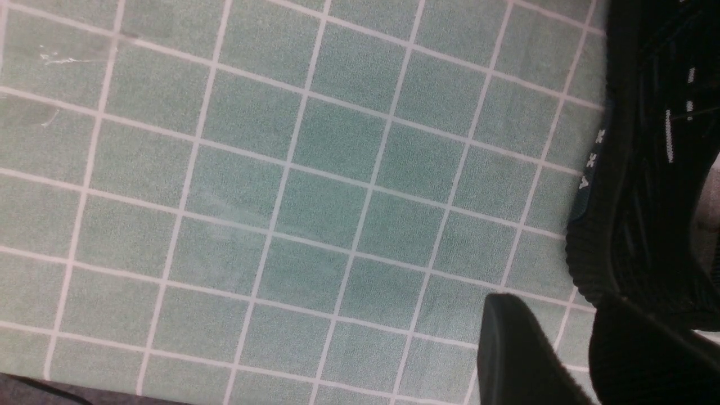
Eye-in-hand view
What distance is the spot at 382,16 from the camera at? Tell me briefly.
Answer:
That's 0.276 m.
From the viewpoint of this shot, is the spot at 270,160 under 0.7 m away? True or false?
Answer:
true
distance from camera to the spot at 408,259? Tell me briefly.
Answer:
Depth: 0.301 m.
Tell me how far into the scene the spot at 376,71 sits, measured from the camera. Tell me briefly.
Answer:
The camera is 0.280 m from the spot at 376,71.
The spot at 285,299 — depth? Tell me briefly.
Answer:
The spot at 285,299 sits about 0.294 m away.
